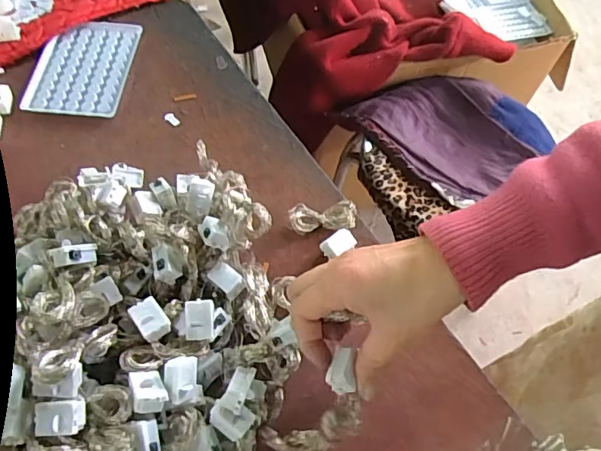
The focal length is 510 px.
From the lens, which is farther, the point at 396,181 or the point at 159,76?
the point at 396,181

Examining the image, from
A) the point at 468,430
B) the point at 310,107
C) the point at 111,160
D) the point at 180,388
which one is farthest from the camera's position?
the point at 310,107

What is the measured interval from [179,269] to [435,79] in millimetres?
655

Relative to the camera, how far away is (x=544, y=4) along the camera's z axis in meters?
0.984

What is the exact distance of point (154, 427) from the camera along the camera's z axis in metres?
0.320

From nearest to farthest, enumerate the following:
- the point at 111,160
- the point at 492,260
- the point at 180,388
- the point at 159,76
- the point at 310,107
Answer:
1. the point at 492,260
2. the point at 180,388
3. the point at 111,160
4. the point at 159,76
5. the point at 310,107

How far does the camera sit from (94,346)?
0.328 meters

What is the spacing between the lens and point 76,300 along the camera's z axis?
33.6cm

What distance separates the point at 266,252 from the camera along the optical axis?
44.2 centimetres

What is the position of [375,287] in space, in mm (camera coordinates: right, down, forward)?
(45, 37, 304)

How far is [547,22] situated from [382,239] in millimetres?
583

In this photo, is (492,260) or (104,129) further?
(104,129)

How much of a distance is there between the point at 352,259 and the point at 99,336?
0.175m

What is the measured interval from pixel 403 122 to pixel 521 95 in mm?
317

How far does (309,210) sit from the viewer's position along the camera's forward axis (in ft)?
1.483

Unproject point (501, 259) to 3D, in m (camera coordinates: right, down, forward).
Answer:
(0.117, 0.020, 0.296)

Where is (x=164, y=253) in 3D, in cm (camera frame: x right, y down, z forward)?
(-10.0, 2.1, 37.6)

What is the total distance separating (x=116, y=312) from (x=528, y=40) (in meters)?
0.912

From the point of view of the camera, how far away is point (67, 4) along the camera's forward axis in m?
0.575

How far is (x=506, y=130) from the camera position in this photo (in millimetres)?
814

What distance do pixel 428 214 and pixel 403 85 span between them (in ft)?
0.843

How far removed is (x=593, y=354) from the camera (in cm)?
52.4

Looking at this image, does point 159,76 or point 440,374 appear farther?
point 159,76
